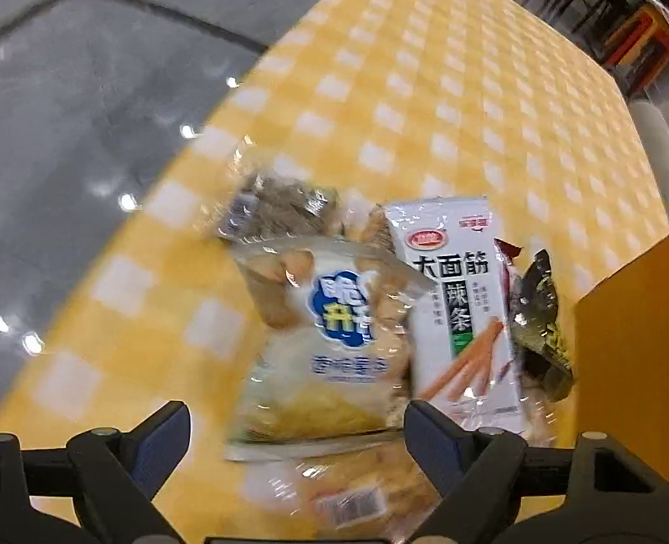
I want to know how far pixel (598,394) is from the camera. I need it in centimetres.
29.6 centimetres
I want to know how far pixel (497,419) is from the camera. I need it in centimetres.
22.9 centimetres
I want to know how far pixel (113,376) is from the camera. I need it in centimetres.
20.5 centimetres
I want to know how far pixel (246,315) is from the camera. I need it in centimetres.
24.9 centimetres
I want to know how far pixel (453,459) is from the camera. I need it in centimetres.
10.2 centimetres
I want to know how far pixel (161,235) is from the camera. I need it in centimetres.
25.4 centimetres
